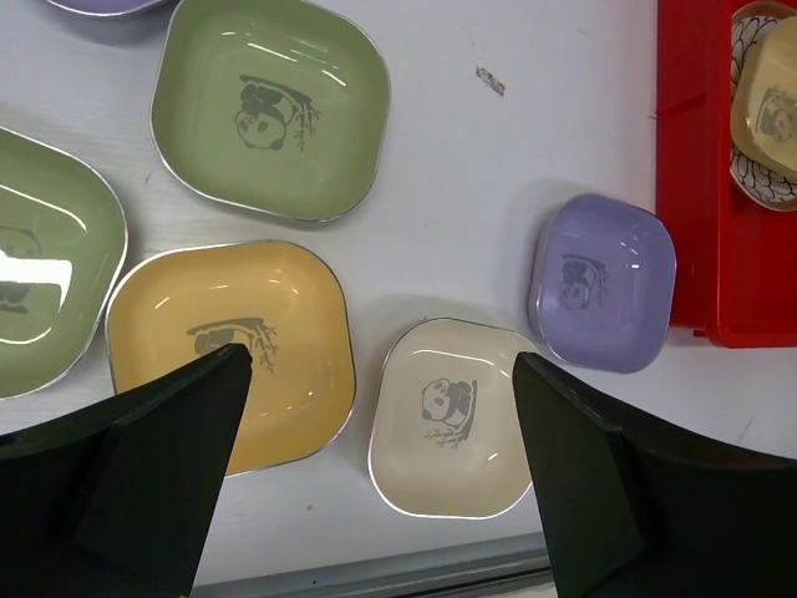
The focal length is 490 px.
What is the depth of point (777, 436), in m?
0.537
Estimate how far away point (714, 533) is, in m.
0.056
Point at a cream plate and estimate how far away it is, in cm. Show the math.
Pixel: (446, 455)
Opposite edges: (448, 517), (454, 320)
Apparent size = √((454 − 448)² + (517 − 320)²) = 197 px
Physical size ≈ 14.6 cm
Distance from the camera = focal length × physical size ÷ apparent size = 490 × 14.6 ÷ 197 = 36.3 cm
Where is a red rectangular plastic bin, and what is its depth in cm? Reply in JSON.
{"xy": [720, 279], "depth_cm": 39.6}
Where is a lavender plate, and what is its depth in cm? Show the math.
Pixel: (604, 264)
Opposite edges: (590, 366), (615, 201)
Apparent size = √((615 − 590)² + (366 − 201)²) = 167 px
Physical size ≈ 14.5 cm
Distance from the camera = focal length × physical size ÷ apparent size = 490 × 14.5 ÷ 167 = 42.5 cm
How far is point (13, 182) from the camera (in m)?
0.283
